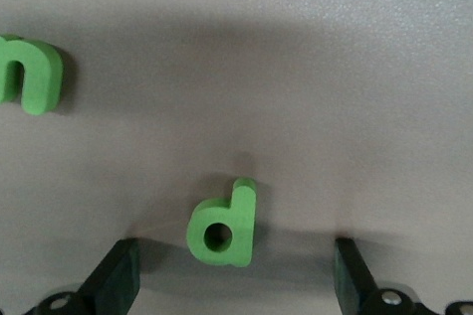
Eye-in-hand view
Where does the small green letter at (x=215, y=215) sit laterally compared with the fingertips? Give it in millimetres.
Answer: Left: 5 mm
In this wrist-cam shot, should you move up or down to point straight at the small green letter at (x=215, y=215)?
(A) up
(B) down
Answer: A
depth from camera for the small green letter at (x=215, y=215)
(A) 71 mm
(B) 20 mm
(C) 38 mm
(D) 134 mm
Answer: D
